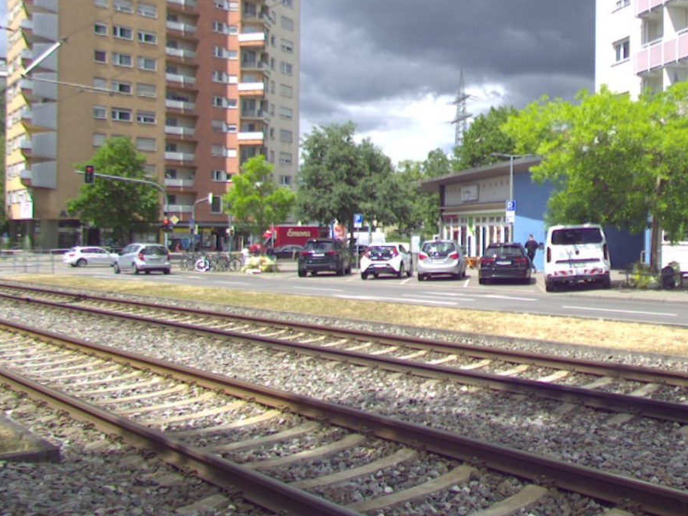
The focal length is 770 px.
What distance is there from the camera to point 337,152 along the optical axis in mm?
48519

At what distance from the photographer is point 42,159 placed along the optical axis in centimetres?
8404

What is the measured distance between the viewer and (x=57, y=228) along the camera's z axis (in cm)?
8209

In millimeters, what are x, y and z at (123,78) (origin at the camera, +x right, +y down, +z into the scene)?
(-22208, -18225, 84525)

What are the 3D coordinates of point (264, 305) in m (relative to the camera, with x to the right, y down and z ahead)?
(-1.63, 0.98, 17.35)

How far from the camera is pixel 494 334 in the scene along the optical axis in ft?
37.1

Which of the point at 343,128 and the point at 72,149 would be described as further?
the point at 72,149

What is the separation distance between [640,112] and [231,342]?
1466 centimetres

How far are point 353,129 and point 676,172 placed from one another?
31.7 metres

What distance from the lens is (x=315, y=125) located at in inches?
2015

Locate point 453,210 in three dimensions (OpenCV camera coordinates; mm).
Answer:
(7735, -3234, 53843)

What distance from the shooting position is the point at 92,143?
273ft

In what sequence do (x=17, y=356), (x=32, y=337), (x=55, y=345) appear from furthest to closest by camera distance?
(x=32, y=337) > (x=55, y=345) > (x=17, y=356)

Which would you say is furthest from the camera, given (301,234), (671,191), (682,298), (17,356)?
(301,234)

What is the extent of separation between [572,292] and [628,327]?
9747 millimetres

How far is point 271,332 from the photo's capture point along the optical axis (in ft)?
46.4

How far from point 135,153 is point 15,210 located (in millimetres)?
18617

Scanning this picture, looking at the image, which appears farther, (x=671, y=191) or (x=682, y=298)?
(x=671, y=191)

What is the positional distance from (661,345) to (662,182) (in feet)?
44.9

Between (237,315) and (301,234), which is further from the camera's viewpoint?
(301,234)

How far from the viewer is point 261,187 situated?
40914 mm

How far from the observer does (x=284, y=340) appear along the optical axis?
38.3 ft

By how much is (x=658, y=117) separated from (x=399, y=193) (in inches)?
1083
